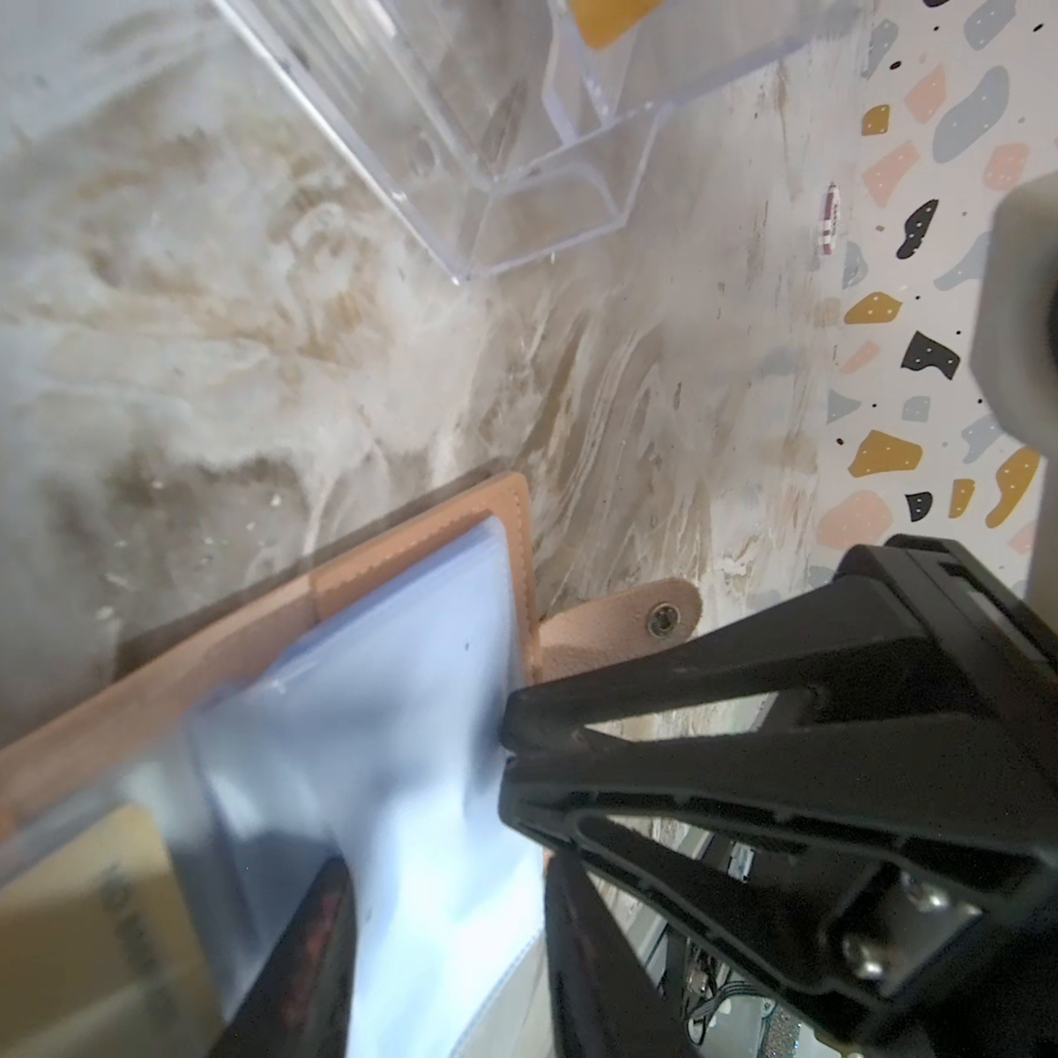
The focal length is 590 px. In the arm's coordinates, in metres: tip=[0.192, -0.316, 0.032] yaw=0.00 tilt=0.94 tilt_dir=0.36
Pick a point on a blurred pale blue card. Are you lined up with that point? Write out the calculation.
Blurred pale blue card: pixel (431, 880)
Going straight down, the gripper lands at: (368, 856)
Gap right in the picture ≈ 0.017 m
Gap up in the picture ≈ -0.014 m
Picture right, in the arm's axes = (cos(yaw), sin(yaw)) = (cos(0.00), sin(0.00)) = (1.000, 0.000)
Picture up, in the arm's axes = (-sin(yaw), cos(yaw)) = (0.000, 1.000)
Move = gap right × picture right + gap up × picture up = 0.017 × (1.000, 0.000) + (-0.014) × (0.000, 1.000) = (0.017, -0.014) m
Target = tip + move = (0.192, -0.316) + (0.017, -0.014) = (0.209, -0.330) m
Distance to move = √(0.017² + (-0.014)²) = 0.022 m
Lined up (within 0.02 m)? 0.022 ≥ 0.02, so no
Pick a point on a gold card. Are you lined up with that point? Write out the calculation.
Gold card: pixel (54, 935)
Going straight down, the gripper lands at: (368, 856)
Gap right in the picture ≈ -0.047 m
Gap up in the picture ≈ 0.016 m (measured parallel to the ground, though from here the point appears below the landing spot)
Picture right, in the arm's axes = (cos(yaw), sin(yaw)) = (cos(0.00), sin(0.00)) = (1.000, 0.000)
Picture up, in the arm's axes = (-sin(yaw), cos(yaw)) = (0.000, 1.000)
Move = gap right × picture right + gap up × picture up = -0.047 × (1.000, 0.000) + 0.016 × (0.000, 1.000) = (-0.047, 0.016) m
Target = tip + move = (0.192, -0.316) + (-0.047, 0.016) = (0.145, -0.300) m
Distance to move = √((-0.047)² + 0.016²) = 0.050 m
Lined up (within 0.02 m)? 0.050 ≥ 0.02, so no
